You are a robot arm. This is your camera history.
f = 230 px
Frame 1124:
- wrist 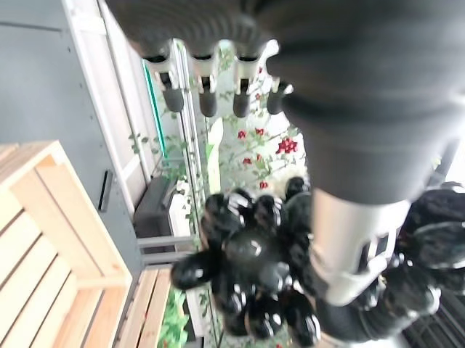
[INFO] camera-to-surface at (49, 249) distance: 448 mm
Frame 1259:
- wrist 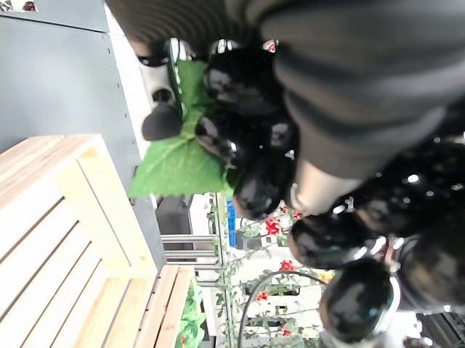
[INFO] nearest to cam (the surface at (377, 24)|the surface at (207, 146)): the surface at (377, 24)
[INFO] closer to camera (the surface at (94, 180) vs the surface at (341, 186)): the surface at (341, 186)
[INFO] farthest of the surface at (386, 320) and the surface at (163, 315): the surface at (163, 315)
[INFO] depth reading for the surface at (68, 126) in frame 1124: 574 mm
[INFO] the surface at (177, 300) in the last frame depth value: 773 mm
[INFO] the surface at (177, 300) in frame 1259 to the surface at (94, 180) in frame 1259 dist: 542 mm
